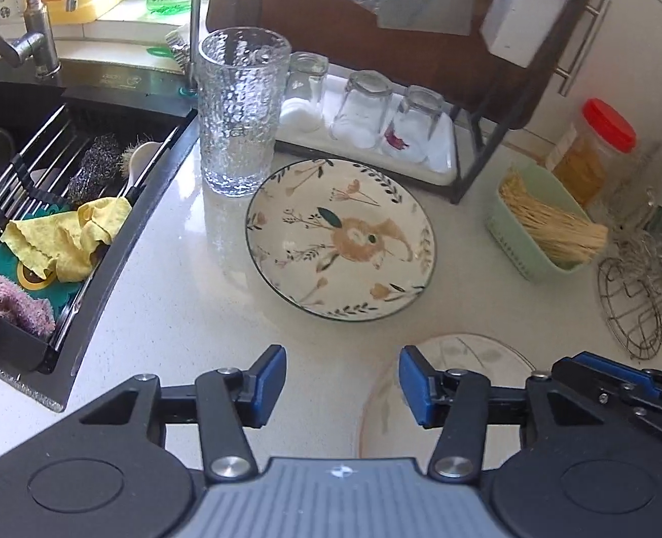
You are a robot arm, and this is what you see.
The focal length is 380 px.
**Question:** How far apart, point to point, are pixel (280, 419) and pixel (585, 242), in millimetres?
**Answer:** Somewhere around 358 millimetres.

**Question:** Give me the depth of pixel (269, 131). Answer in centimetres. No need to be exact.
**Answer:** It's roughly 33 centimetres from the lens.

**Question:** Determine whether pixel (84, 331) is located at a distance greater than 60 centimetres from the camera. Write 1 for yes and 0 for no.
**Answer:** 0

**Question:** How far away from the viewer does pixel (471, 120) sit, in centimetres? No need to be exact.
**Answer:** Approximately 42 centimetres.

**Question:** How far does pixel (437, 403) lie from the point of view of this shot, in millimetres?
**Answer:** Estimated at 99 millimetres.

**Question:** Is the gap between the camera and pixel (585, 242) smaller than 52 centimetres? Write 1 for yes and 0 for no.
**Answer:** 1

